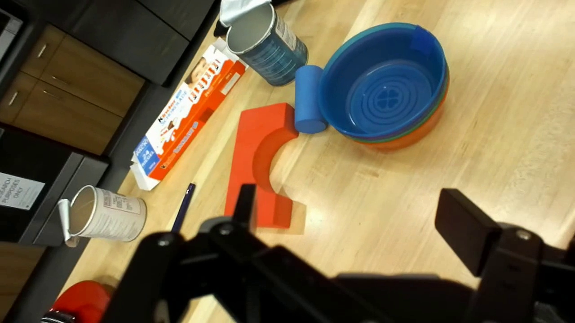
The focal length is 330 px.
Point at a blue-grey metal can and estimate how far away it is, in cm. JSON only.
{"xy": [279, 55], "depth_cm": 41.8}
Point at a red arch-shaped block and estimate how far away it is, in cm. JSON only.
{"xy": [246, 147], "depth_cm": 43.7}
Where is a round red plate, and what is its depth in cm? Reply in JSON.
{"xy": [81, 298], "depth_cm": 57.3}
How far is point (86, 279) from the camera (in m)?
0.607
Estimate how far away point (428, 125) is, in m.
0.297
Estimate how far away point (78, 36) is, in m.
2.105
